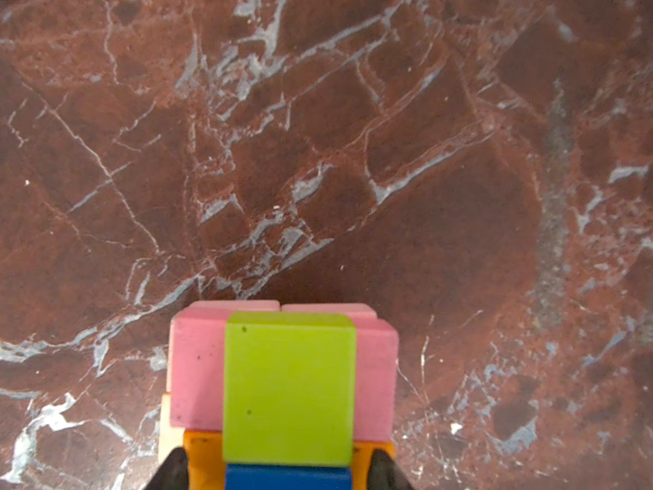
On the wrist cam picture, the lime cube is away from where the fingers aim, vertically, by 24mm up.
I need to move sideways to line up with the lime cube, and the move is 4mm right.
